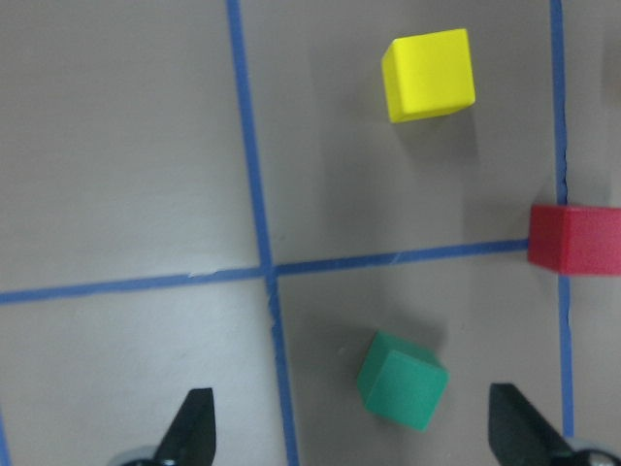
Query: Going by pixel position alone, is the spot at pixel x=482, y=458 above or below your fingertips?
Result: below
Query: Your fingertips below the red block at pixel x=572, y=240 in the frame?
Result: yes
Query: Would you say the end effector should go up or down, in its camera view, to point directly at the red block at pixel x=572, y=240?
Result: up
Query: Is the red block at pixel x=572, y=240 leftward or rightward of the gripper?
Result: right
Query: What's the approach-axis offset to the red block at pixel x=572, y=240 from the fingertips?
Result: 159 millimetres
